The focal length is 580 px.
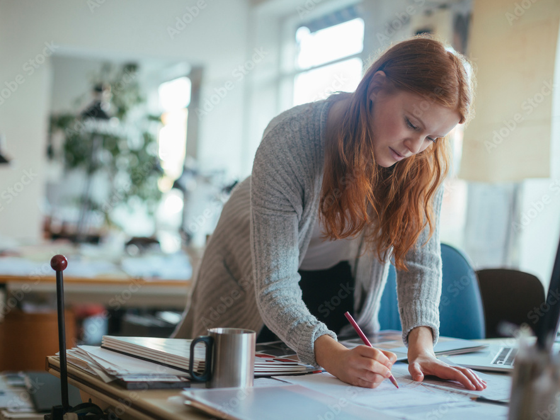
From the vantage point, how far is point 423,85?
1.03 meters

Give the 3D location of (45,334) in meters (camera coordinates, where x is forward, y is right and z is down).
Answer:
(2.62, -1.07, 0.57)

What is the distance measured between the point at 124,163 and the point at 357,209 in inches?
210

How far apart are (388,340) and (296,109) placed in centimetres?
58

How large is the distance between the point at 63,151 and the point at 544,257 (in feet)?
16.3

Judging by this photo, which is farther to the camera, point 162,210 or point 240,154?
point 162,210

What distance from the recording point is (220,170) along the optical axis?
3569 millimetres

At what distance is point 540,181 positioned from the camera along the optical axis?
3.30 meters

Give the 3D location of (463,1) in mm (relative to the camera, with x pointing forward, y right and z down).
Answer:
(3534, 1108, -1261)

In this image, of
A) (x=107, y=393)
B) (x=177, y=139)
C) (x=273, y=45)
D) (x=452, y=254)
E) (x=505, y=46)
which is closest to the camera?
(x=107, y=393)

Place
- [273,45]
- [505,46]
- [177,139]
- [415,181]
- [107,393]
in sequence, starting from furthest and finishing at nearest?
1. [177,139]
2. [273,45]
3. [505,46]
4. [415,181]
5. [107,393]

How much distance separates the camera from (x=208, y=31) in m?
5.60

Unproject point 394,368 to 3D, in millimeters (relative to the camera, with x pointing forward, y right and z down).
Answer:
(1084, 213, 294)

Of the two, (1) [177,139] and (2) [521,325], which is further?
(1) [177,139]

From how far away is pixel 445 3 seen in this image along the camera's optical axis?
3.67 metres

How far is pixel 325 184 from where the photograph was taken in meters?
1.14

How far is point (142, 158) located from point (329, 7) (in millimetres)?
2449

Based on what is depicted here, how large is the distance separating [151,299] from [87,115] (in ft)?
4.54

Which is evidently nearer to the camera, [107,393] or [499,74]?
[107,393]

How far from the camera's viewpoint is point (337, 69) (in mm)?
5223

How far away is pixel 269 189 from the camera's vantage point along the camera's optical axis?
3.58 feet

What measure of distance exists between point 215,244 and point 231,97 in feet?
14.9

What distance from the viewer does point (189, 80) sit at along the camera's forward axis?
6059 mm
